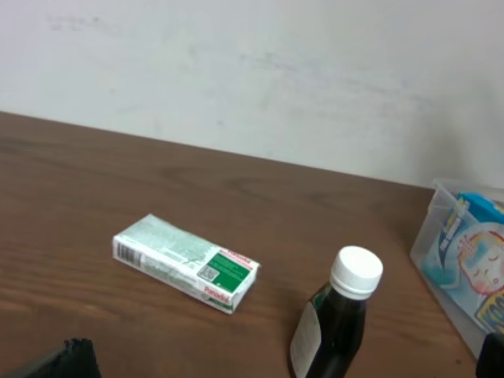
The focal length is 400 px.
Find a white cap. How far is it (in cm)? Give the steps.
Location: (356, 271)
Opposite edges: (344, 296), (367, 249)
Size in the image = √((367 - 344)² + (296 - 249)²) = 52 px
True size ≈ 3.4 cm
Depth = focal length × true size / size in the image = 400 × 3.4 / 52 = 26.2 cm
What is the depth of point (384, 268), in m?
0.46
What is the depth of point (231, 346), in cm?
31.1
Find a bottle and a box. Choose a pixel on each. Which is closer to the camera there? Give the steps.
Bottle: at (329, 332), depth ≈ 26.1 cm
Box: at (208, 271), depth ≈ 33.5 cm
Depths: 26.1 < 33.5
Answer: bottle
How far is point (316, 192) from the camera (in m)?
0.58
